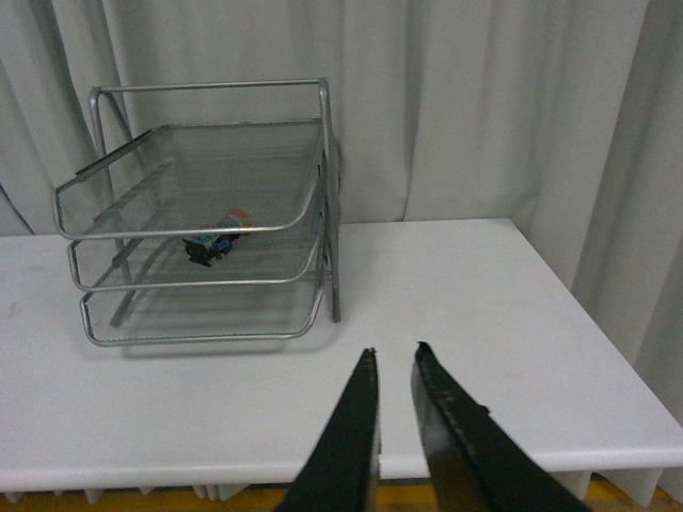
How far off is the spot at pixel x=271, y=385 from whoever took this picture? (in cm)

45.0 centimetres or so.

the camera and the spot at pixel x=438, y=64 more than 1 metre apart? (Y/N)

N.

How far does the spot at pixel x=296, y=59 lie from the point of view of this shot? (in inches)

Estimated at 24.1 inches.

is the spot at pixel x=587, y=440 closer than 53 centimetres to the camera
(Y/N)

Y.

